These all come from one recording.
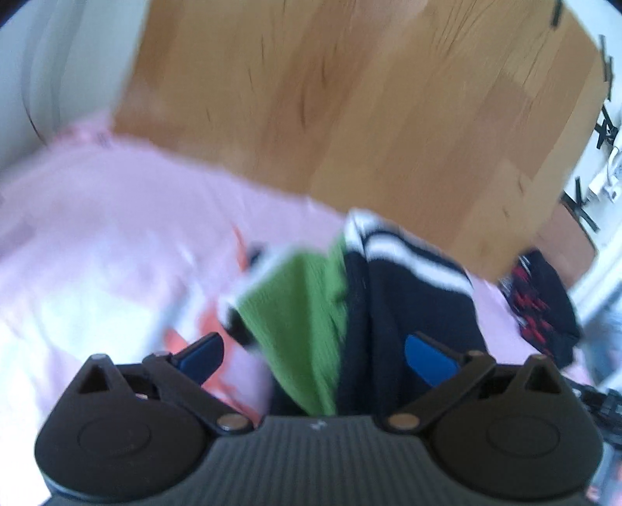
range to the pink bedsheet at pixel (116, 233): 21.6cm
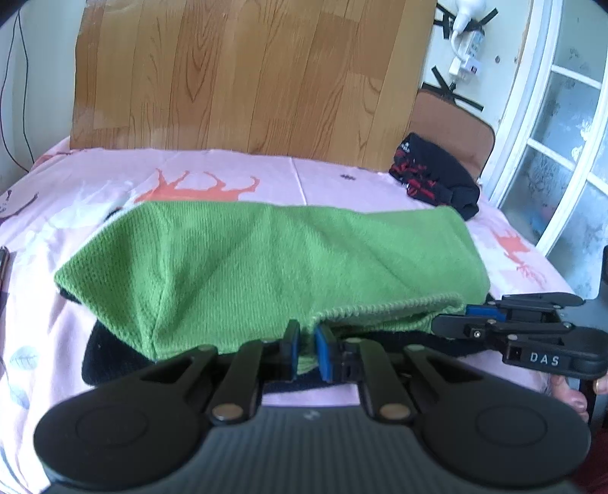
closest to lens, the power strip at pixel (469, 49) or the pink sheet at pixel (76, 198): the pink sheet
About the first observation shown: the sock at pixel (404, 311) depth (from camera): 18.2cm
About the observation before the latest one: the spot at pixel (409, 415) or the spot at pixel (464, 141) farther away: the spot at pixel (464, 141)
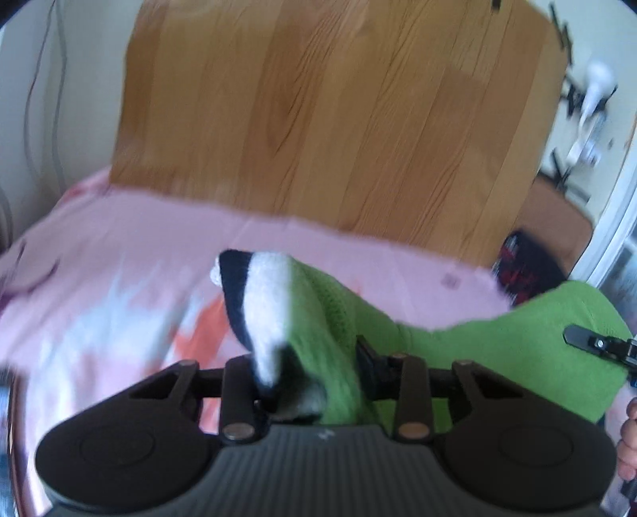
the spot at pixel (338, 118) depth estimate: 40.1cm
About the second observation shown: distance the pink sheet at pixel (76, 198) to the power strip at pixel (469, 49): 81.9cm
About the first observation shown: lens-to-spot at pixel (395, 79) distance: 31.1cm
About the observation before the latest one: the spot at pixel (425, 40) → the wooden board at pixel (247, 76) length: 40.3cm
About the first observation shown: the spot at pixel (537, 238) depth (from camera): 48.1cm
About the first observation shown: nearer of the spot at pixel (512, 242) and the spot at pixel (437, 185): the spot at pixel (437, 185)
